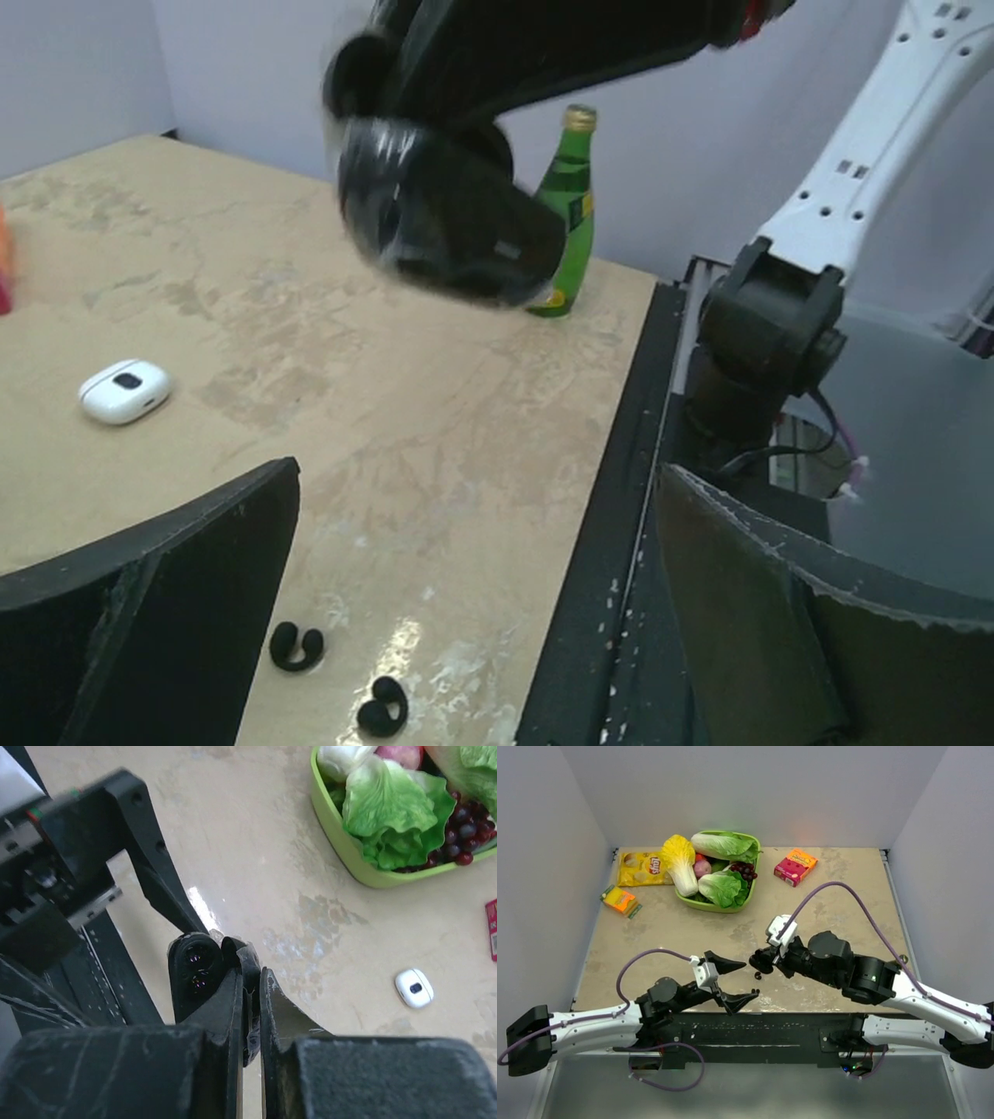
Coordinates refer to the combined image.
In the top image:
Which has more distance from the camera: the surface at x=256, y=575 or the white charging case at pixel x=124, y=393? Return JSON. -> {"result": "white charging case at pixel x=124, y=393"}
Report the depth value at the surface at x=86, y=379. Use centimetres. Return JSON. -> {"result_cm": 44}
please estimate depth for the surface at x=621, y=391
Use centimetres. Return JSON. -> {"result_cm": 52}
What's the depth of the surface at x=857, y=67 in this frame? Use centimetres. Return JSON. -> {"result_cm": 56}
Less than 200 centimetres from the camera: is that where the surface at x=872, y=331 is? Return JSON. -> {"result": true}
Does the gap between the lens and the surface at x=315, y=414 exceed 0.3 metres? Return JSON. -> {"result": true}
